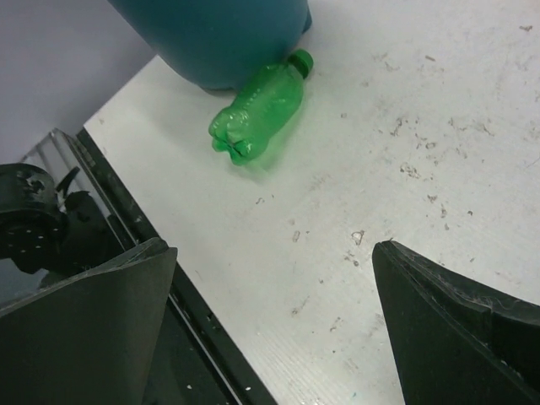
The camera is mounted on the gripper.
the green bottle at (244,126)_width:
5.9 cm
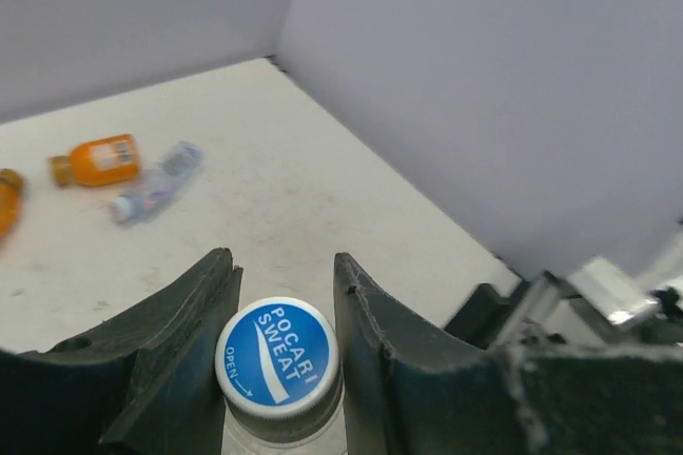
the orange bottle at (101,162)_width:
6.1 cm
